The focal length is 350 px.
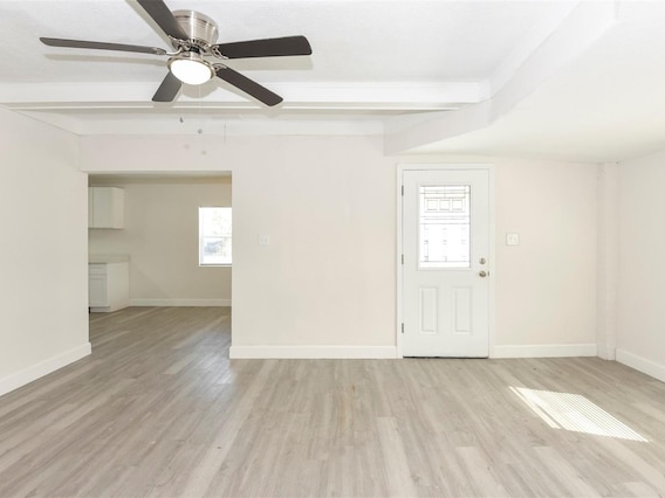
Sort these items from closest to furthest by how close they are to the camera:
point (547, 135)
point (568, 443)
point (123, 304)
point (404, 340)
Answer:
point (568, 443), point (547, 135), point (404, 340), point (123, 304)

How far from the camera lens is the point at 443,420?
2512mm

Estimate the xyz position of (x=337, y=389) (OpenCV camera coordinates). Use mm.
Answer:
(47, 1214, 3041)

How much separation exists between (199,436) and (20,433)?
4.01ft

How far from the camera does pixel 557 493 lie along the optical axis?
5.83ft

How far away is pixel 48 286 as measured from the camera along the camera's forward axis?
11.5 ft

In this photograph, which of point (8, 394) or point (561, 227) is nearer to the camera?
point (8, 394)

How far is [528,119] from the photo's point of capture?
2640 mm

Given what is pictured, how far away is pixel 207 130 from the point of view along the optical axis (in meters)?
3.86

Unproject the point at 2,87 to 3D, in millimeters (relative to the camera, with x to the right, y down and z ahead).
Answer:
(-2744, -1351, 2963)

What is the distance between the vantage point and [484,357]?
384 centimetres

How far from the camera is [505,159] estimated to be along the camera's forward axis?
385 centimetres

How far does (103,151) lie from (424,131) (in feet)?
11.3

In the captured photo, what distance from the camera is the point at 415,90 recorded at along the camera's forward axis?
287 centimetres

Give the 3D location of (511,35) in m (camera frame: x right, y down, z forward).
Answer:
(1.09, -1.31, 2.16)

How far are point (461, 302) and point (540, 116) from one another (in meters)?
2.03

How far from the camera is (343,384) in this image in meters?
3.17

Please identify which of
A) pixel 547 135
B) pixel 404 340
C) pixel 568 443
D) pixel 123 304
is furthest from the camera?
pixel 123 304

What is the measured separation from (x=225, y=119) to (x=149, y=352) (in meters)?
2.77

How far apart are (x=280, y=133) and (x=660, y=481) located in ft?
12.9

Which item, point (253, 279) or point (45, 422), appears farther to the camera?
point (253, 279)

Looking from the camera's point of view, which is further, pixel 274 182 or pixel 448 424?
pixel 274 182

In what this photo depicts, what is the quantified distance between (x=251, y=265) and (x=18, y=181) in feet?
7.21
